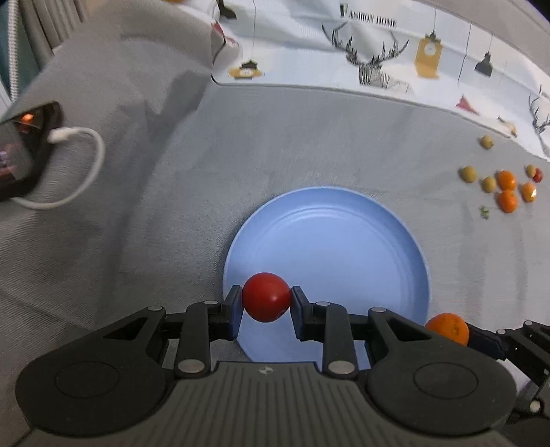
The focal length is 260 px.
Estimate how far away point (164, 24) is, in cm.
20.1
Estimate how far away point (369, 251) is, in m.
0.243
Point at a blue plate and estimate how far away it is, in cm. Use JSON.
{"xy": [329, 241], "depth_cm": 24.8}
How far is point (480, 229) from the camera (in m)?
0.263
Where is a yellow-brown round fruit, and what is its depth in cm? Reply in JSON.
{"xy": [468, 174], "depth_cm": 29.6}
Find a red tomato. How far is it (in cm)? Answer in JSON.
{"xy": [266, 294], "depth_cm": 13.5}
